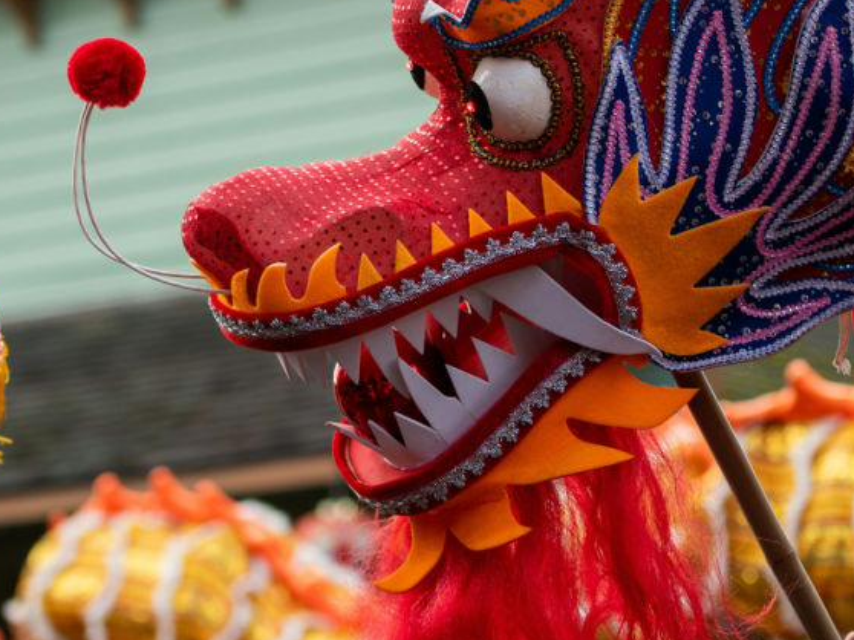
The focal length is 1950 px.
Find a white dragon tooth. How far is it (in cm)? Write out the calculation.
Location: (560, 313)
Opposite edges: (492, 279), (651, 354)
Apparent span = √((651 - 492)² + (354 - 279)²) = 176 px
Real span ≈ 15.2 cm
Distance = focal length × real span / apparent span = 1950 × 15.2 / 176 = 168.4 cm
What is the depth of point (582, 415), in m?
1.701
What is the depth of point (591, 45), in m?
1.719
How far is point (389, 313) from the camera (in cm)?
165.8
